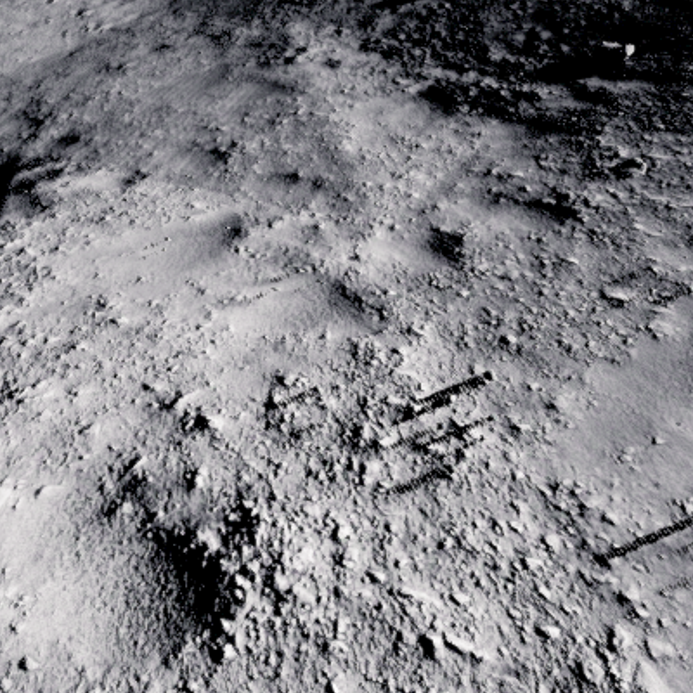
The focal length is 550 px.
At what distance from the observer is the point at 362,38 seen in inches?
396

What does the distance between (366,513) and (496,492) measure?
60 centimetres

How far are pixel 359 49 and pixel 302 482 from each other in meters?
9.06

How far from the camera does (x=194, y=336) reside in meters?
3.50

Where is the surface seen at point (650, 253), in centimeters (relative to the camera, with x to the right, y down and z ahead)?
(221, -67, 400)

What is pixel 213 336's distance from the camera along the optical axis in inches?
138

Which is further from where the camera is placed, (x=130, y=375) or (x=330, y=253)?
(x=330, y=253)

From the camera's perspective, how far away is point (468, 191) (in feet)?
17.5

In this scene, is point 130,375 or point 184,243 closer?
point 130,375

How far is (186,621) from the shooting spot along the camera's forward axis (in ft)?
6.52

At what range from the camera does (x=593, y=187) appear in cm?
499

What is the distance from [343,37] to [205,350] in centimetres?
894

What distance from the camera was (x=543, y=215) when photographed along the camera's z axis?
4718mm

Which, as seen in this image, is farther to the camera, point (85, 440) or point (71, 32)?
point (71, 32)

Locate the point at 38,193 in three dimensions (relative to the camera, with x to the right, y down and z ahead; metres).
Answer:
(-3.45, -1.72, 6.32)

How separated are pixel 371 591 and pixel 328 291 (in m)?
2.33

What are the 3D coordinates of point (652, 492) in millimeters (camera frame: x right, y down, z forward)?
(1345, 645, 2406)

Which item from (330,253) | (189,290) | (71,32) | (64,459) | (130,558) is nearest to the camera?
(130,558)

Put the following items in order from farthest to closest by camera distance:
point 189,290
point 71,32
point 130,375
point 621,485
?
1. point 71,32
2. point 189,290
3. point 130,375
4. point 621,485

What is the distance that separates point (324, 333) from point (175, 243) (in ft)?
6.72

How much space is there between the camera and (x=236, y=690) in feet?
5.89

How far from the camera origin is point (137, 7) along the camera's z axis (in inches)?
524

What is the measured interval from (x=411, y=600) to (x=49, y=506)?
1578 millimetres
